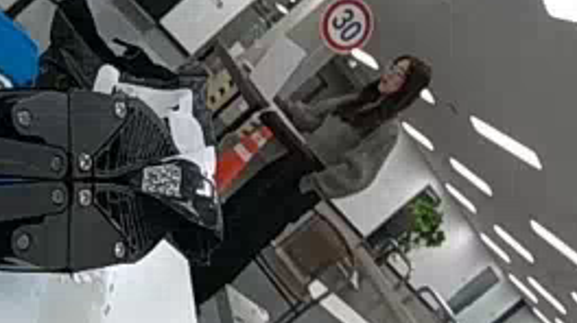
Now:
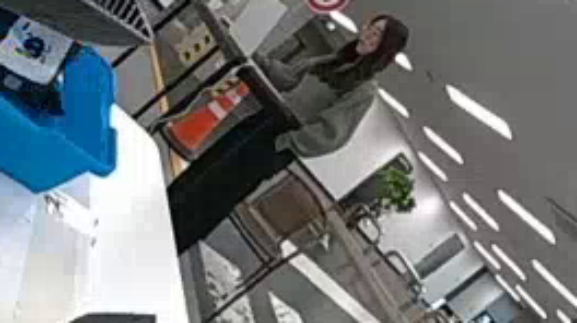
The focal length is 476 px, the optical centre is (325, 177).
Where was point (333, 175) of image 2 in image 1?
[360, 211]
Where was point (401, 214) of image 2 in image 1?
[430, 248]
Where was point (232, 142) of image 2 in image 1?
[259, 184]
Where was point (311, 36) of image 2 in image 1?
[333, 74]
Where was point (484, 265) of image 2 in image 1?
[520, 298]
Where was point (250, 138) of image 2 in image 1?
[276, 180]
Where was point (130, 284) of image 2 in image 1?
out of view
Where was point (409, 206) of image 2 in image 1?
[439, 239]
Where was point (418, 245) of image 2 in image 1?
[450, 279]
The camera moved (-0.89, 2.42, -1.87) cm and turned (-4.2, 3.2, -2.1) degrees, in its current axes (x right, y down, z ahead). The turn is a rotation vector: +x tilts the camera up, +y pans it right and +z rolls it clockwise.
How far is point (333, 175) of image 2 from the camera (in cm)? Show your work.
Same point in image 1: (360, 211)
Lens distortion: small
Corrected for the turn = (360, 211) rotated by (4.2, -3.2, 2.1) degrees = (333, 177)
Shift in y = 177 - 175 = 2 px, too small to triangulate
Estimated depth ≈ 756.4 cm
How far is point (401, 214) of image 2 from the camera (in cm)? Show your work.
Same point in image 1: (430, 248)
Lens distortion: small
Corrected for the turn = (430, 248) rotated by (4.2, -3.2, 2.1) degrees = (400, 215)
Shift in x = 400 - 401 = -1 px, too small to triangulate
Estimated depth ≈ 743.1 cm
